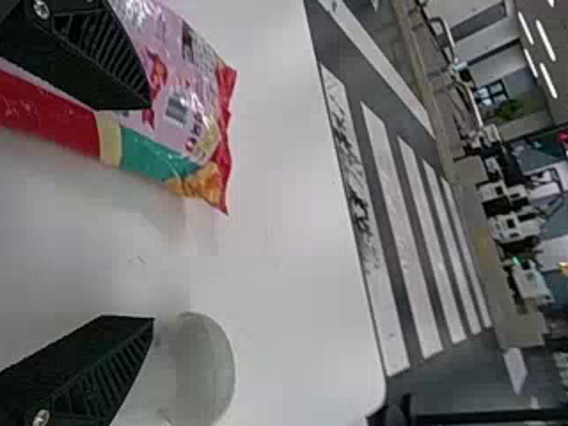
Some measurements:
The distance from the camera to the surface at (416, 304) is 307.2 centimeters.
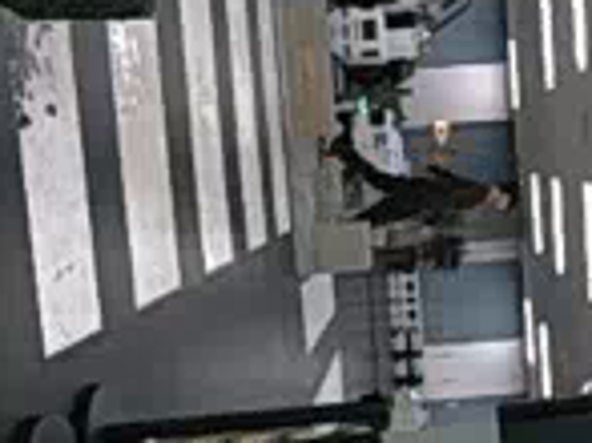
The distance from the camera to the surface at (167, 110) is 379.0 centimeters.
